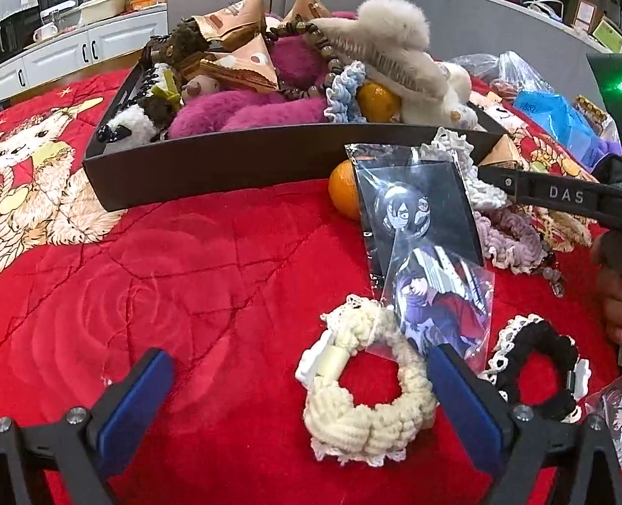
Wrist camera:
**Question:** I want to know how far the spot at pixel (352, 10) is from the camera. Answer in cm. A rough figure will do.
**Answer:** 91 cm

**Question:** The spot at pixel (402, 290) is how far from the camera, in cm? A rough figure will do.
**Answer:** 12 cm

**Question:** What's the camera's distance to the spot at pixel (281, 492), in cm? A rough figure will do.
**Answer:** 8 cm

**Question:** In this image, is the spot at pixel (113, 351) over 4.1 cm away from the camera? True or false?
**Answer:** True

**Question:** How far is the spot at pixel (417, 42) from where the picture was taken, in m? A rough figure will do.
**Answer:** 0.16 m

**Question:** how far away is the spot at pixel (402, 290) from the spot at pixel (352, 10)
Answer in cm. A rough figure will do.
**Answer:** 126 cm

